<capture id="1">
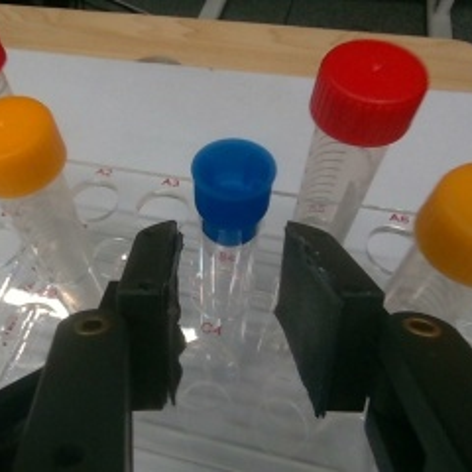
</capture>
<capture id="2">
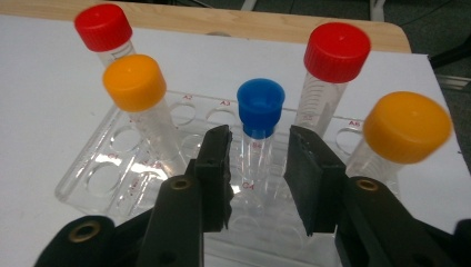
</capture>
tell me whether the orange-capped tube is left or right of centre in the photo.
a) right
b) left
b) left
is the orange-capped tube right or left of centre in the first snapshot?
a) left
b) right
a) left
